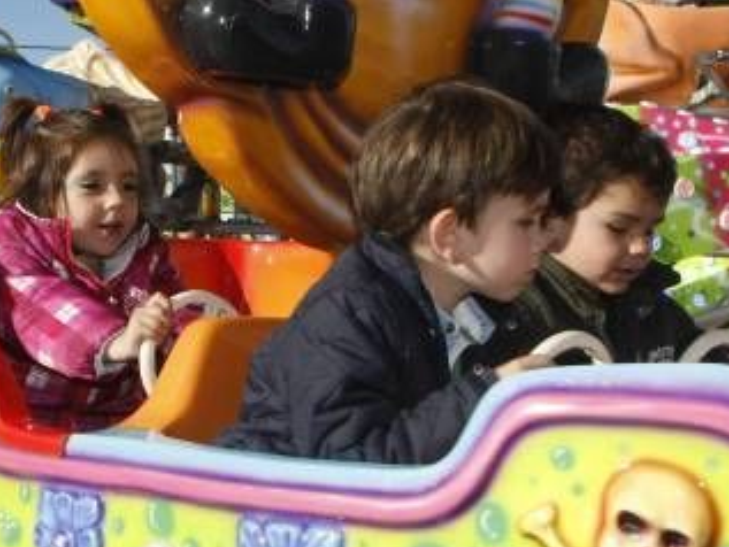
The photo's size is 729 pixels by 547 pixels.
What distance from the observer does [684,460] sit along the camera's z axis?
5.23 ft

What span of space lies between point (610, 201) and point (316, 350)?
697 millimetres

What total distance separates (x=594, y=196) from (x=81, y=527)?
2.87 ft

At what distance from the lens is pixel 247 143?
3.08m

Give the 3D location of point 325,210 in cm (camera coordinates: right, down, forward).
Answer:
(-8, -12, 322)

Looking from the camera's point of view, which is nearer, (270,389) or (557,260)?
(270,389)

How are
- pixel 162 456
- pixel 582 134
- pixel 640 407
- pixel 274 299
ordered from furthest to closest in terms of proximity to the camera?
pixel 274 299 → pixel 582 134 → pixel 162 456 → pixel 640 407

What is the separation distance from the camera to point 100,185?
9.00ft

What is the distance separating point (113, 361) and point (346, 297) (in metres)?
0.77

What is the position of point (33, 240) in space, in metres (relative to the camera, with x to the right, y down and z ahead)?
(-0.53, -0.05, 2.68)

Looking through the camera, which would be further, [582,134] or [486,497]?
[582,134]

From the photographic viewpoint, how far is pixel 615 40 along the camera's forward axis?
953cm

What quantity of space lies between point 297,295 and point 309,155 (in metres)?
0.38

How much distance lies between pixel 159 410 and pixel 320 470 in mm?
548

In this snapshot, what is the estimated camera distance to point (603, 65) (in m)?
3.68

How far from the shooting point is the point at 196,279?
3.50m

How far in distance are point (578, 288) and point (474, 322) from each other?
460 mm

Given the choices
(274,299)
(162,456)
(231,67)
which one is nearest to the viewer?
(162,456)

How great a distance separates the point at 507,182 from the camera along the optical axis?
192 cm

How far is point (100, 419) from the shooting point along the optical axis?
2843mm

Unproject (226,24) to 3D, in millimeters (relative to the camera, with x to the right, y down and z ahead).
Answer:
(-237, -428, 2882)

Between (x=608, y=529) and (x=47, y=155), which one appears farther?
(x=47, y=155)

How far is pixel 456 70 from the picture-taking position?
336 centimetres
